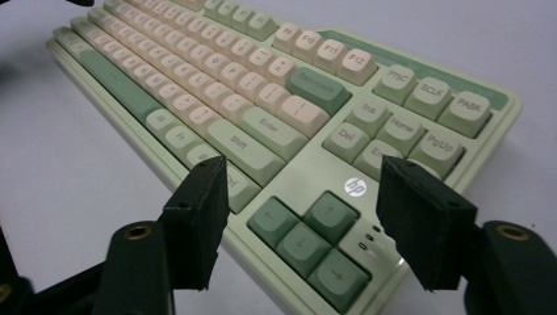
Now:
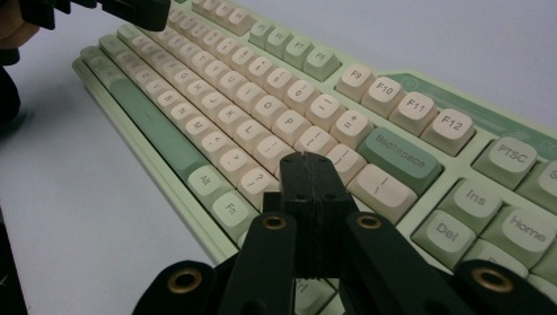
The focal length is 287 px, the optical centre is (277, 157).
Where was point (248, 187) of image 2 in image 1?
[195, 119]
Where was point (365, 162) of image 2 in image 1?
[290, 93]
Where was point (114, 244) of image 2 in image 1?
[83, 184]
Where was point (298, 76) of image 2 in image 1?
[241, 37]
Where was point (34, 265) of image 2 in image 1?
[10, 207]
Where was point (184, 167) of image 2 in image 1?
[143, 111]
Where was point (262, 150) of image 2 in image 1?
[208, 92]
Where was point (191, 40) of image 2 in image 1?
[153, 16]
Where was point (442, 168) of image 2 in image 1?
[350, 95]
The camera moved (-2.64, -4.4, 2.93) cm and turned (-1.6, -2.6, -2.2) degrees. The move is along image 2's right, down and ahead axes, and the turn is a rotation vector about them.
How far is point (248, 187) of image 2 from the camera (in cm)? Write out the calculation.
Same point in image 1: (195, 119)
Lens distortion: small
Without the rotation = (195, 119) rotated by (1.6, 2.6, 2.2) degrees = (210, 108)
Disparity in y = 108 - 187 = -79 px
Pixels from centre = 108 - 157 = -49 px
Depth = (focal length * move down - pixels from centre * move ahead) / disparity = (287 * (-4.4) - (-49) * 2.93) / (-79) = (-1262.8 - (-143.57)) / (-79) = -1119.23 / (-79) = 14.2 cm
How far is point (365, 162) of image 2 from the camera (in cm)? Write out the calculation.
Same point in image 1: (290, 93)
Lens distortion: small
Without the rotation = (290, 93) rotated by (1.6, 2.6, 2.2) degrees = (306, 85)
Disparity in y = 85 - 162 = -77 px
Pixels from centre = 85 - 157 = -72 px
Depth = (focal length * move down - pixels from centre * move ahead) / disparity = (287 * (-4.4) - (-72) * 2.93) / (-77) = (-1262.8 - (-210.96)) / (-77) = -1051.84 / (-77) = 13.7 cm
